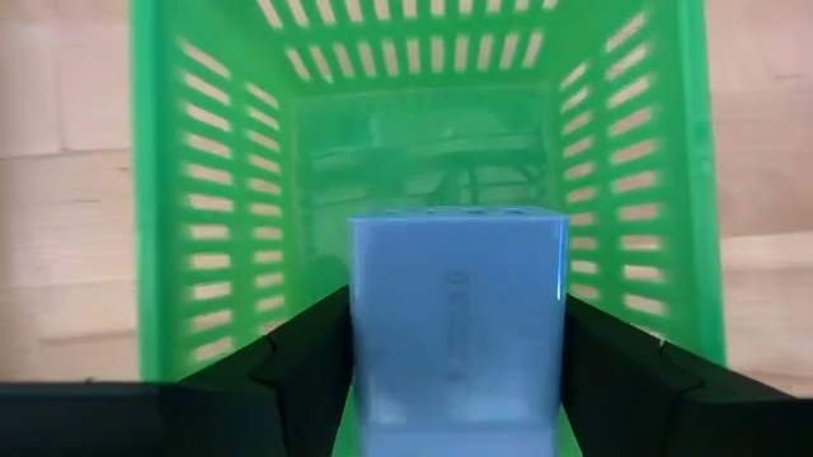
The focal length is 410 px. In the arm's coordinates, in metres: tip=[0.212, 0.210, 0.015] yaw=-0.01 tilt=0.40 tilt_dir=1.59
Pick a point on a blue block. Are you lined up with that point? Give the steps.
Blue block: at (459, 279)
Where the gripper would land: (448, 304)
Offset right in the picture ≈ 0.000 m
Offset up in the picture ≈ 0.008 m
Picture right, in the arm's axes = (cos(yaw), sin(yaw)) = (cos(-0.01), sin(-0.01)) = (1.000, -0.010)
Picture up, in the arm's axes = (-sin(yaw), cos(yaw)) = (0.010, 1.000)
Move = offset right · picture right + offset up · picture up = 0.000 · (1.000, -0.010) + 0.008 · (0.010, 1.000) = (0.000, 0.008) m
New position = tip + move = (0.212, 0.210) + (0.000, 0.008) = (0.212, 0.218) m
Length of the move = √(0.000² + 0.008²) = 0.008 m
Lined up (within 0.02 m)? 0.008 < 0.02, so yes
